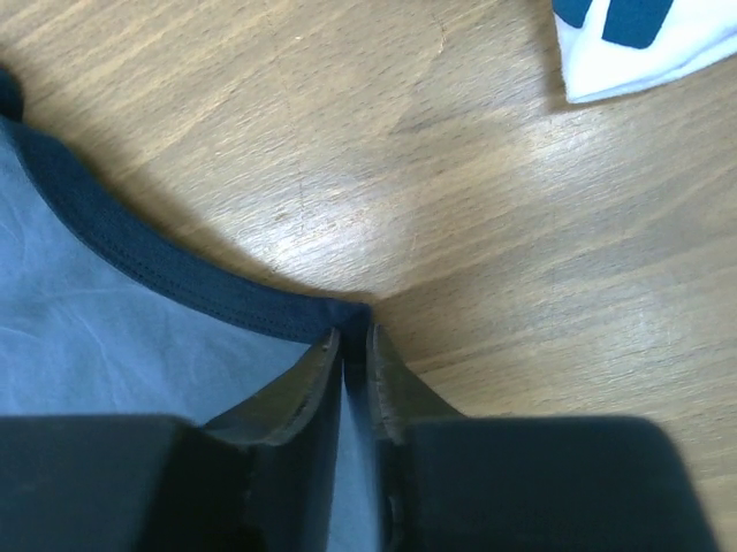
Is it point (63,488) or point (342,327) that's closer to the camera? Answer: point (63,488)
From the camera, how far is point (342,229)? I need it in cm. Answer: 14.6 centimeters
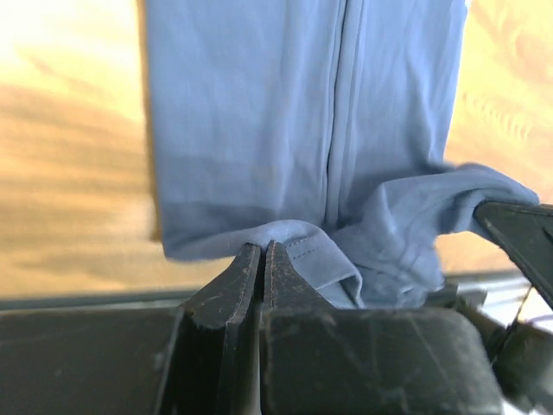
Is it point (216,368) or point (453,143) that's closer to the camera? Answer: point (216,368)
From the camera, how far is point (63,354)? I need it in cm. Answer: 3.1 centimeters
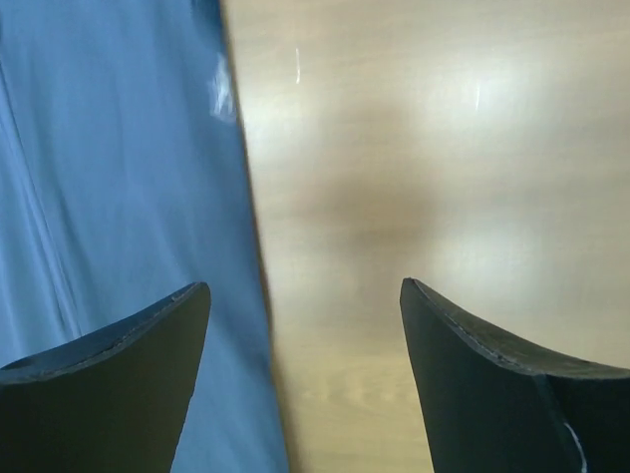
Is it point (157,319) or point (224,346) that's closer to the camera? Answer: point (157,319)
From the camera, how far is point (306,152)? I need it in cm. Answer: 20.4 centimeters
